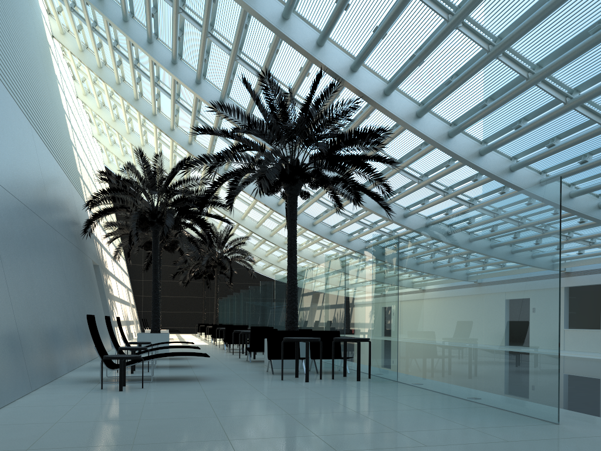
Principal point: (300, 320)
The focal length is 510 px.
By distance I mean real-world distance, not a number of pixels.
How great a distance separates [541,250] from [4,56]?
446 inches

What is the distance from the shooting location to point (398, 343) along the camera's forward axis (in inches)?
362

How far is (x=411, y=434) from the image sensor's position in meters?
4.91

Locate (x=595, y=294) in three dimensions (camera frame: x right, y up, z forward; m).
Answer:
(13.53, 1.20, 23.48)

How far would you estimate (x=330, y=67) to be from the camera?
1190cm

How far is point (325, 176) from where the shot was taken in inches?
483

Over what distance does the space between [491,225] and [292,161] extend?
6.68 metres

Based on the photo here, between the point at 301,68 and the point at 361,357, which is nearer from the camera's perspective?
the point at 361,357

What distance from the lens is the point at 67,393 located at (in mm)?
7346

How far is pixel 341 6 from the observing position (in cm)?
1034

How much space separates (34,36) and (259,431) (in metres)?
16.9

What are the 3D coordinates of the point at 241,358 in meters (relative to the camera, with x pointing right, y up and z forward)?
(-1.69, -1.08, 14.65)

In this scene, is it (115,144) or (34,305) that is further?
(115,144)

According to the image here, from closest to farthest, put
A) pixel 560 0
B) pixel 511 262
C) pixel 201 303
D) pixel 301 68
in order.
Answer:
pixel 511 262 → pixel 560 0 → pixel 301 68 → pixel 201 303

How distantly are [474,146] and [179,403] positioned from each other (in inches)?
401

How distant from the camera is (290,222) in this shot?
12.2 m

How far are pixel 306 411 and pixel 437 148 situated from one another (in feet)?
30.5

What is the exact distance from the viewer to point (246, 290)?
25.7m

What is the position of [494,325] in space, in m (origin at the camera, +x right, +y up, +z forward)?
(2.47, -0.06, 6.52)

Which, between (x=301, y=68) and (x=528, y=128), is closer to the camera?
(x=528, y=128)

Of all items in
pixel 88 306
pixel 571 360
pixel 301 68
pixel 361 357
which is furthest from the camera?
pixel 571 360

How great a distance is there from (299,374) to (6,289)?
210 inches

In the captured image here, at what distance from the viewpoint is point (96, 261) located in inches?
770
